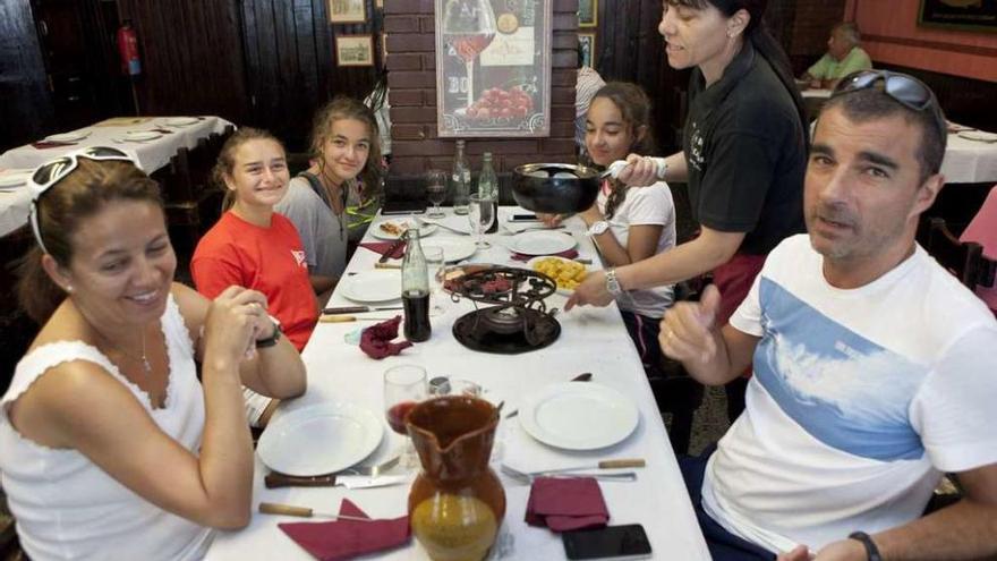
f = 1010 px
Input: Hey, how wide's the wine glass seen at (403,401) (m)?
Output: 0.067 metres, roughly.
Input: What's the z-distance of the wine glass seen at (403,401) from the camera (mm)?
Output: The wine glass seen at (403,401) sits about 1765 millimetres away.
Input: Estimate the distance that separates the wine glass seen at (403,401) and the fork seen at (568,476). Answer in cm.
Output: Looks like 31.2 centimetres.
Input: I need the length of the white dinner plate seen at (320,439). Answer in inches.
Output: close to 9.0 inches
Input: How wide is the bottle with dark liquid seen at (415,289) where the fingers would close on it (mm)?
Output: 60 millimetres wide.
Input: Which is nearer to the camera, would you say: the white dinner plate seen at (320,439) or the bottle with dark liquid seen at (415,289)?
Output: The white dinner plate is the nearer one.
